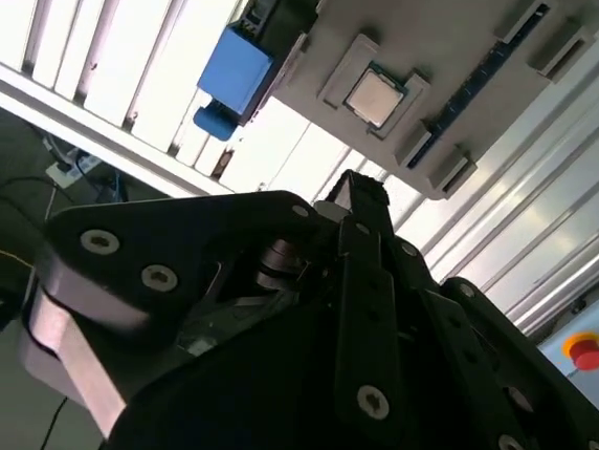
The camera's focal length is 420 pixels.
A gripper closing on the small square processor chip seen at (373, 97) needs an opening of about 33 millimeters.
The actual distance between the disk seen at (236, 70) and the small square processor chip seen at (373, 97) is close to 163 millimeters.
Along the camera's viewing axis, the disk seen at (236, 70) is 159 millimeters out.
